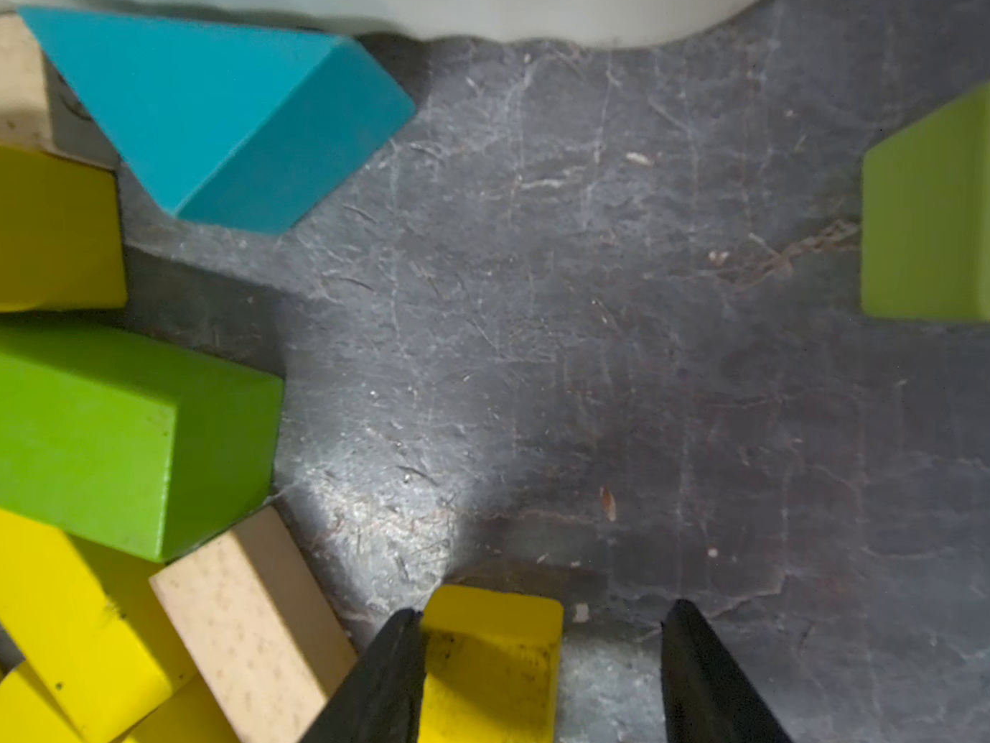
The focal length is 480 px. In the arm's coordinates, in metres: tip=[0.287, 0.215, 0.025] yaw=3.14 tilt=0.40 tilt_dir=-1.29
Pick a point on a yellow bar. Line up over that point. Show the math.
Yellow bar: pixel (493, 701)
Spot straight below the gripper: (540, 642)
Gap right in the image ≈ -0.010 m
Gap up in the image ≈ -0.012 m
Image right, in the arm's axes = (cos(yaw), sin(yaw)) = (cos(3.14), sin(3.14)) = (-1.000, 0.002)
Image up, in the arm's axes = (-sin(yaw), cos(yaw)) = (-0.002, -1.000)
Move = gap right × image right + gap up × image up = -0.010 × (-1.000, 0.002) + (-0.012) × (-0.002, -1.000) = (0.010, 0.012) m
New position = tip + move = (0.287, 0.215) + (0.010, 0.012) = (0.297, 0.227) m
Distance to move = √(0.010² + 0.012²) = 0.016 m
Lined up before the move (within 0.02 m)? 0.016 < 0.02, so yes
